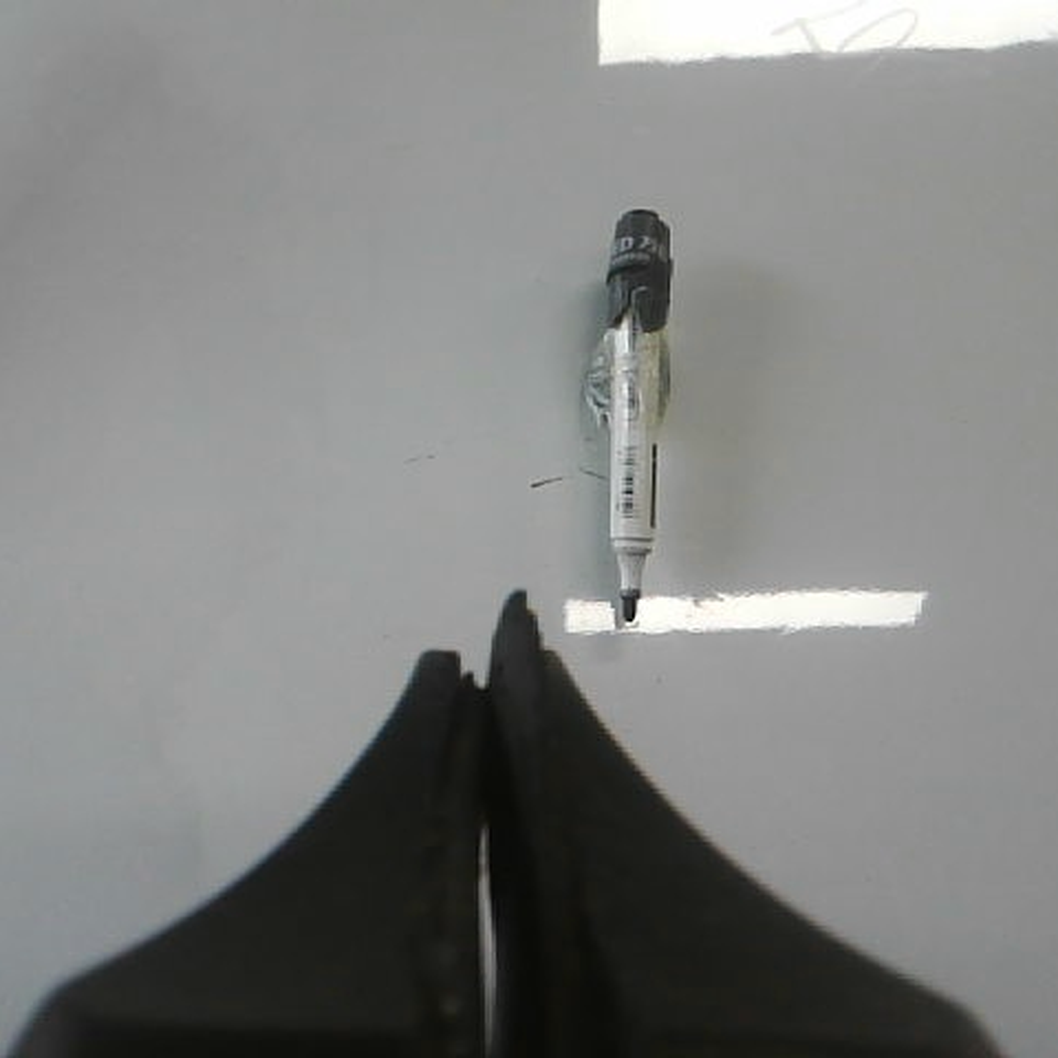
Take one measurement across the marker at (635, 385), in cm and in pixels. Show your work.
Real size ≈ 13.8 cm
Endpoints: (630, 622), (639, 210)
Size in the image = √((639 - 630)² + (622 - 210)²) = 412 px
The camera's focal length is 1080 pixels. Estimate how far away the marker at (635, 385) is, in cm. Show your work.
Depth = focal length · real size / size in the image = 1080 · 13.8 / 412 = 36.2 cm
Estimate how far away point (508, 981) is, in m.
0.091
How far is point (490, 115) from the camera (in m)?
0.406
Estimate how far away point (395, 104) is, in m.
0.407
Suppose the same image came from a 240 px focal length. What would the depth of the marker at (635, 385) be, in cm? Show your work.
Depth = focal length · real size / size in the image = 240 · 13.8 / 412 = 8.0 cm
